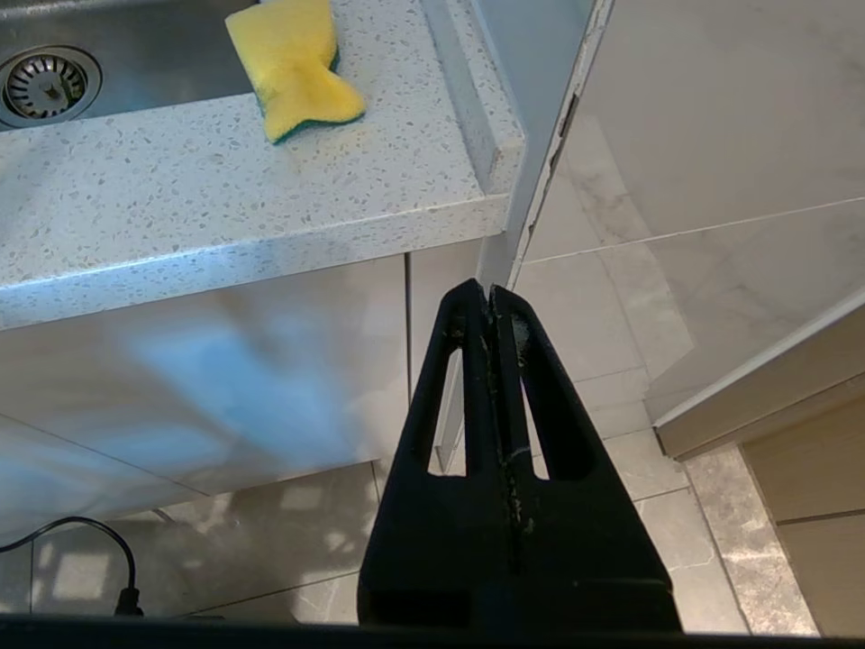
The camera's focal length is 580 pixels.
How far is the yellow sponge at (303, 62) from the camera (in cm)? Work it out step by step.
True size ~ 5.0 cm
Edges: (250, 81), (336, 51)
Size in pixels = sqrt((336 - 250)**2 + (81 - 51)**2) = 91 px
Depth = focal length * true size / size in pixels = 580 * 5.0 / 91 = 31.9 cm
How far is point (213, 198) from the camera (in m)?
0.299
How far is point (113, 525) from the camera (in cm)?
95.4
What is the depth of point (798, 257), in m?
0.430
